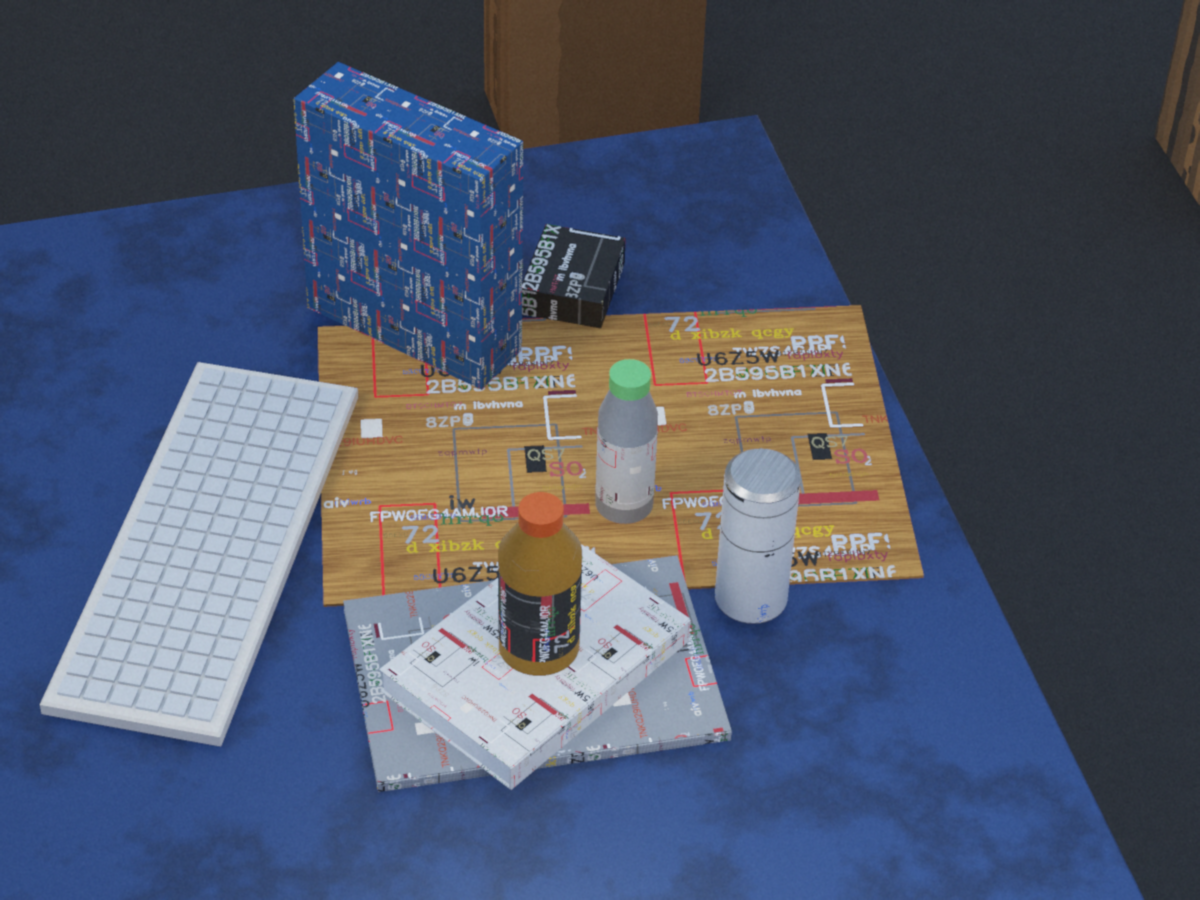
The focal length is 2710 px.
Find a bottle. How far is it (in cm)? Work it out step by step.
Location: (626, 445)
Endpoints: (597, 440), (656, 442)
Size in pixels = sqrt((656 - 597)^2 + (442 - 440)^2) = 59 px
Physical size: about 4.3 cm
Distance from the camera = focal length * physical size / size in pixels = 2710 * 4.3 / 59 = 197.5 cm
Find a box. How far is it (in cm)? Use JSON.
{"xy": [411, 223], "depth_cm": 206.1}
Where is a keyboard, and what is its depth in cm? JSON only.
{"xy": [202, 556], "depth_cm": 198.1}
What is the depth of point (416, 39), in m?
3.996
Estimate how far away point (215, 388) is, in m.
2.107
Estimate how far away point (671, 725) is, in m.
1.889
